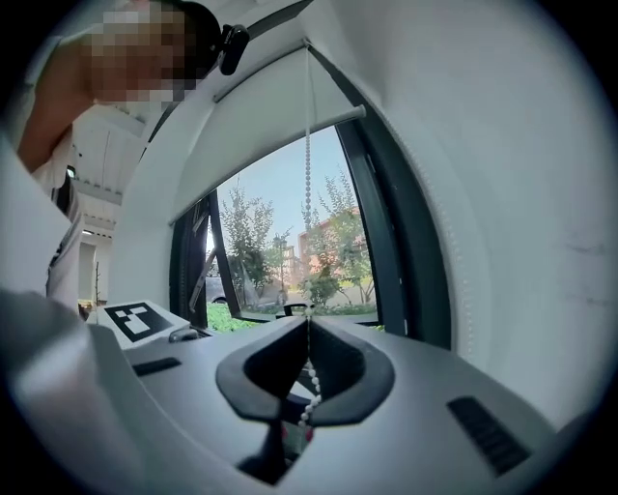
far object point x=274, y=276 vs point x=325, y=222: Point x=274, y=276.
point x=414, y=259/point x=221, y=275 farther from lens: Point x=221, y=275.
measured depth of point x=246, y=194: 569 mm.
